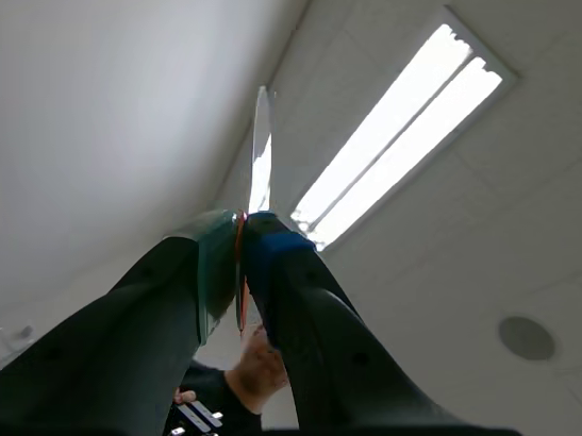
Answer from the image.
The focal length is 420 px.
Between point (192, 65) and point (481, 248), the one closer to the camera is point (192, 65).
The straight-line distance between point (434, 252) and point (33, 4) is 1.7 m.
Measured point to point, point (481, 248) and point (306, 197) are 0.9 m apart.
